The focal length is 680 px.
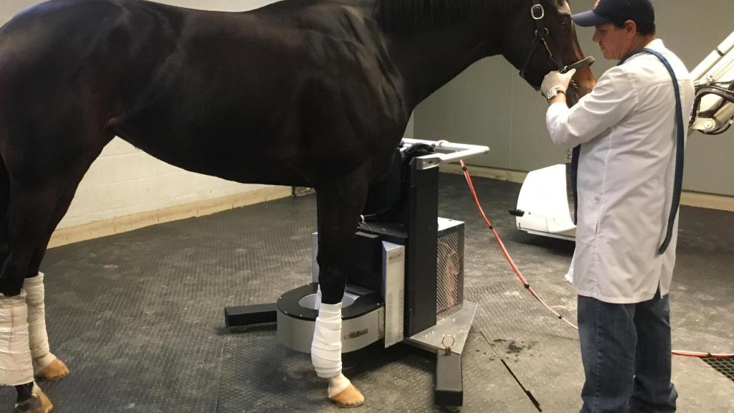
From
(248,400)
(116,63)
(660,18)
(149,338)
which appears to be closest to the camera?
(116,63)

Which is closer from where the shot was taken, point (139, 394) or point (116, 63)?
point (116, 63)

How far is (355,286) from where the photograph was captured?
2875 millimetres

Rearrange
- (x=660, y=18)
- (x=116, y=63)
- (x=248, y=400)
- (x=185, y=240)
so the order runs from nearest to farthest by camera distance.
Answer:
(x=116, y=63) → (x=248, y=400) → (x=185, y=240) → (x=660, y=18)

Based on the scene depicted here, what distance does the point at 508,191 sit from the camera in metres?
6.46

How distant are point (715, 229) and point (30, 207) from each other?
4.66 m

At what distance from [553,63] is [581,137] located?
0.45m

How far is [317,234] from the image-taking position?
2.60 meters

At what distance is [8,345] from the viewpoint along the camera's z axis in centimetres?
218

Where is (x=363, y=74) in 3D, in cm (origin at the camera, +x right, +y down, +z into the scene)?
(-1, -44, 228)

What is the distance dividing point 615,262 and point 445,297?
3.72 feet

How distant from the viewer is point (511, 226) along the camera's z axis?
16.8ft

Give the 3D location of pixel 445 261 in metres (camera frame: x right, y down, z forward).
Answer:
(0.34, 0.24, 2.95)

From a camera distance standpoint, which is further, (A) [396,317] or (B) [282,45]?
(A) [396,317]

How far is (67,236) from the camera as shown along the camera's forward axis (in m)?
4.49

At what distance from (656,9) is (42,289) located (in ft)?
17.3

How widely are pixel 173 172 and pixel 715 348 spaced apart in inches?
150

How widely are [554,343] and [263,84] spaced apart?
1.75 meters

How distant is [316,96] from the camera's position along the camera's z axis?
2221 millimetres

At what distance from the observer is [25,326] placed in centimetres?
222

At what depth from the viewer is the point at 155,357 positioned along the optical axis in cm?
279

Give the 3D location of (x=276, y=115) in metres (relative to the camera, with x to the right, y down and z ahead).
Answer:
(-0.30, -0.30, 2.21)
